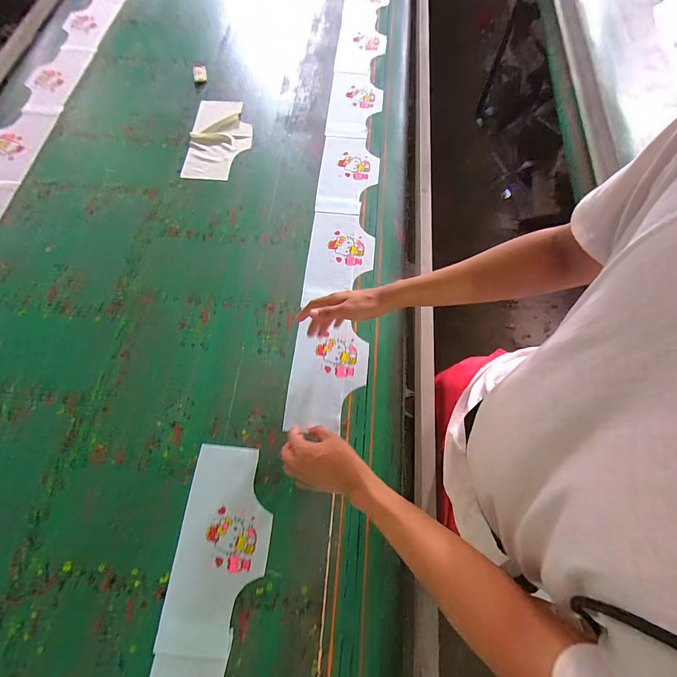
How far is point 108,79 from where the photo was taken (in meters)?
1.151

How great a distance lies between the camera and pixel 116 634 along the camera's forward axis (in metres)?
0.540

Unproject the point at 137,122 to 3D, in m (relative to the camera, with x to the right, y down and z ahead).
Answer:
(-0.613, -0.658, 1.030)

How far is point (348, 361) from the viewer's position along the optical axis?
0.699 m

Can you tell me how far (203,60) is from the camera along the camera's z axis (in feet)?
3.598

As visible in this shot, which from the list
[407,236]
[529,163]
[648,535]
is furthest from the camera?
[529,163]

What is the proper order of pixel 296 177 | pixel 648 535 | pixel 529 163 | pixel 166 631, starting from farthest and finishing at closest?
pixel 529 163
pixel 296 177
pixel 166 631
pixel 648 535

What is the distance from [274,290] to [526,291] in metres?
0.502

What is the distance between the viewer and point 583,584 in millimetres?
205

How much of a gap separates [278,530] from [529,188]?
2.198 metres

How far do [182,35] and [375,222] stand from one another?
1.035 metres

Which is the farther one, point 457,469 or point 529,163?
point 529,163

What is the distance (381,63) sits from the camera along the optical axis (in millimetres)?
1048

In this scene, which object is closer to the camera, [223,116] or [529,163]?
[223,116]

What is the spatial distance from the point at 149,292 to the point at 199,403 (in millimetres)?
294

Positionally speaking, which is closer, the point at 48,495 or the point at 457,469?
the point at 457,469

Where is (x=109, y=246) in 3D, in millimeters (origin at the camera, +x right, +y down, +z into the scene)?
(-585, -234, 864)

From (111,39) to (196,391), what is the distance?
1.364 meters

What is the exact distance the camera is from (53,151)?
0.984m

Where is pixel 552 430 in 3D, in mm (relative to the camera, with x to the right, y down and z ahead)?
(178, 76, 282)

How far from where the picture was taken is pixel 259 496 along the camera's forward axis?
0.610 m

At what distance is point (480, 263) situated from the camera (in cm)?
50.5

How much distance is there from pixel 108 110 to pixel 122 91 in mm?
106
